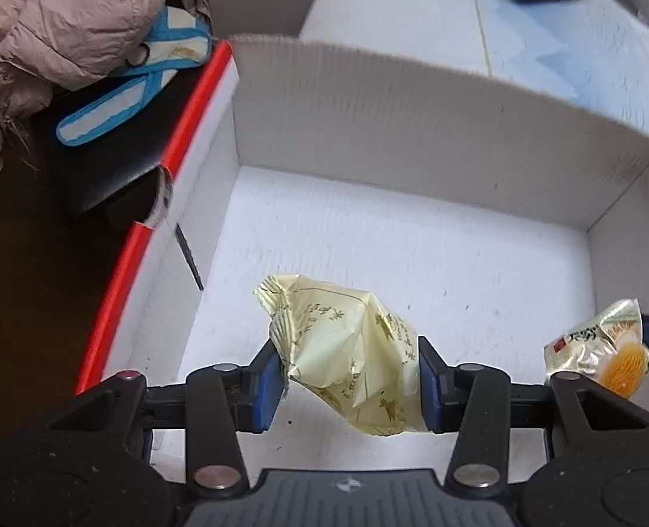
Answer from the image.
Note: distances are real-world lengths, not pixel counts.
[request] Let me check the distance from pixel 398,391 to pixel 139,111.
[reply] 0.750 m.
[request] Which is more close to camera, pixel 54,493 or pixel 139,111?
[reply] Pixel 54,493.
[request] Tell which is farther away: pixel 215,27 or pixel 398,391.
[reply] Pixel 215,27.
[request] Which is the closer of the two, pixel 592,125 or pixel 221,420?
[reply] Pixel 221,420.
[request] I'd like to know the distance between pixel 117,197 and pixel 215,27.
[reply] 0.748 m.
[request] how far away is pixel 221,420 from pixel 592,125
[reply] 0.252 m.
